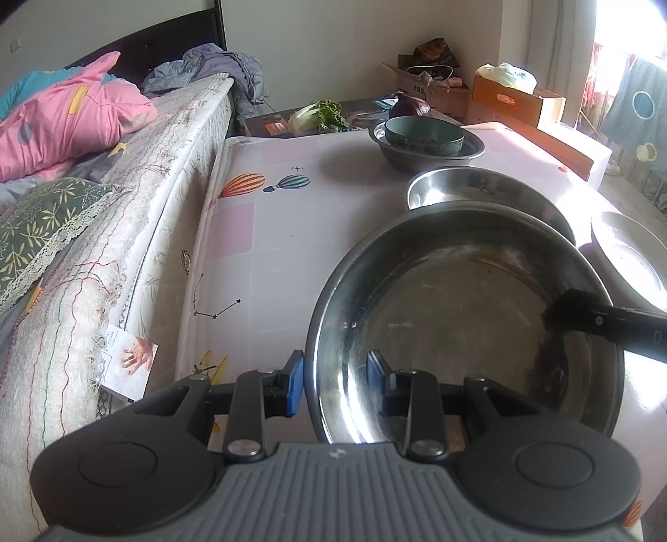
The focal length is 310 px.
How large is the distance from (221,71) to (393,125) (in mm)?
1150

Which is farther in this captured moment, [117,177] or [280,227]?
[117,177]

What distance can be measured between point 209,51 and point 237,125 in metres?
0.490

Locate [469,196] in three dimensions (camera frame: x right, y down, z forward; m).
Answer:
(0.164, -0.107, 0.345)

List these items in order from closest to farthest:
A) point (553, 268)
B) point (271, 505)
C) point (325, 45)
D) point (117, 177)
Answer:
point (271, 505), point (553, 268), point (117, 177), point (325, 45)

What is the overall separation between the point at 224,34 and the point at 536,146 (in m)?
1.688

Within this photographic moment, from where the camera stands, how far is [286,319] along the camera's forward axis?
25.1cm

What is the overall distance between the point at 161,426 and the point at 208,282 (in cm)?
24.9

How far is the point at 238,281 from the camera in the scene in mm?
283

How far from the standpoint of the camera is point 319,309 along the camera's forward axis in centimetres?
15.3

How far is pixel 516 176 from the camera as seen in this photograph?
1.355ft

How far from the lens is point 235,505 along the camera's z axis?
43 mm

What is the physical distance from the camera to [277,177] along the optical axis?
42.0cm

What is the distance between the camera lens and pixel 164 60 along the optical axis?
3.904 feet

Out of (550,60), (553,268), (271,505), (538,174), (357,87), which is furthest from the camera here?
(357,87)

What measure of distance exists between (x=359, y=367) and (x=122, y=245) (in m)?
0.264

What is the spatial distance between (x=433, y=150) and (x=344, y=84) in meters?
1.662

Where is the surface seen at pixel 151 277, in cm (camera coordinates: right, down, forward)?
(-24.0, -1.0, 35.4)

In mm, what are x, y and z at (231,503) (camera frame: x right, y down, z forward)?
(-19, 39, 44)

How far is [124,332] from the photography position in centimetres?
23.4

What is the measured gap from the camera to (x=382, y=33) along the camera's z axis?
1408mm

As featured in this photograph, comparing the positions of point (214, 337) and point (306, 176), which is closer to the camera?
point (214, 337)
